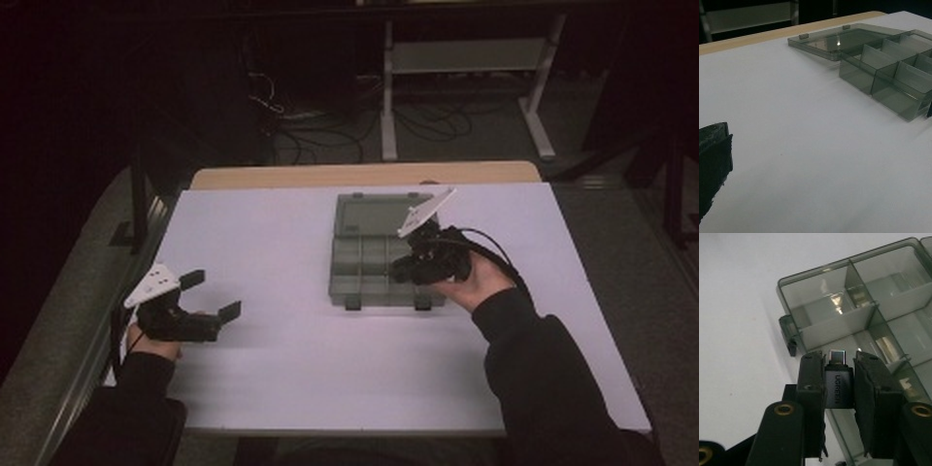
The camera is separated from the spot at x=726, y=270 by 257 mm.
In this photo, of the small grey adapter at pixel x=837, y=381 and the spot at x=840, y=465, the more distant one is the spot at x=840, y=465.
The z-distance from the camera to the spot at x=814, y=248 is 268 mm.
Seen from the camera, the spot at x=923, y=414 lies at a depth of 65 mm.
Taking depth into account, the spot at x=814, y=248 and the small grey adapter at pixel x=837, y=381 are 220 mm apart.
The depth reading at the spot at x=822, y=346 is 219 mm.
